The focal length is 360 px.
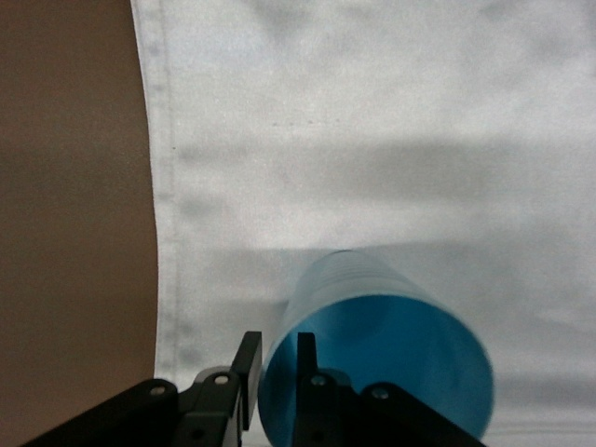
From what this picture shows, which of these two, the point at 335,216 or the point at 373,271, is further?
the point at 335,216

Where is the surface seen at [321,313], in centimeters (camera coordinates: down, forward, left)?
(4.6, 19.2, -1.1)

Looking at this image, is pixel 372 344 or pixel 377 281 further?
pixel 372 344

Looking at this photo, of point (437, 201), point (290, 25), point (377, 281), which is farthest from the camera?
point (437, 201)

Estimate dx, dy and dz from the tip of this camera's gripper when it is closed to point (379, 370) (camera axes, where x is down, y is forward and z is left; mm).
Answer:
(9, 16, -50)

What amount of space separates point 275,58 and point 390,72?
0.057 meters

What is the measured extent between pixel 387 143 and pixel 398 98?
0.023 meters

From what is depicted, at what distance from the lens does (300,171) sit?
184 millimetres

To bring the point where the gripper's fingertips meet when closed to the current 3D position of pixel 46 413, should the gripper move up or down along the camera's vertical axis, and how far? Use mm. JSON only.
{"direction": "down", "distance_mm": 44}

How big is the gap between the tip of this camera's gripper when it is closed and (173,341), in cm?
6.4

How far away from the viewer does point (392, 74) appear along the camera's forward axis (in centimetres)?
17.8

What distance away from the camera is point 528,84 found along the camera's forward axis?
182 mm

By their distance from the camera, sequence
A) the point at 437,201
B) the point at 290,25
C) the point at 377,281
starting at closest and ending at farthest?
1. the point at 377,281
2. the point at 290,25
3. the point at 437,201

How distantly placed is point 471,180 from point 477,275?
5.2 centimetres

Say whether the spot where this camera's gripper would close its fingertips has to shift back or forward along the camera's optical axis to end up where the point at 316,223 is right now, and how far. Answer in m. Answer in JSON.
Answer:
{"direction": "forward", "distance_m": 0.024}

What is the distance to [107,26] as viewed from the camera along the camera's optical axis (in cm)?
17.1

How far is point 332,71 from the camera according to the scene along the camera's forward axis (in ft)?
0.576

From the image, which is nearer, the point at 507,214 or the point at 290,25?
the point at 290,25

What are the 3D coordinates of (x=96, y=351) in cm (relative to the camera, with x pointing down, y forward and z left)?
(6.9, 19.9, 11.4)

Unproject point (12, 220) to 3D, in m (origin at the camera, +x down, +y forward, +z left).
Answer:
(-0.004, 0.185, 0.149)

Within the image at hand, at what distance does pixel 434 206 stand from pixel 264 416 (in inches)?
5.14

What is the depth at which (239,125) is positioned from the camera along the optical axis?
178mm

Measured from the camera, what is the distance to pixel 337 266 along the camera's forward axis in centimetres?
16.8

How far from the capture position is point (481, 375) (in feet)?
0.436

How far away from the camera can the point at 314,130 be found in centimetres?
18.1

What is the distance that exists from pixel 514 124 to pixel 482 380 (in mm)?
129

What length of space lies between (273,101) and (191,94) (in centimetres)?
4.0
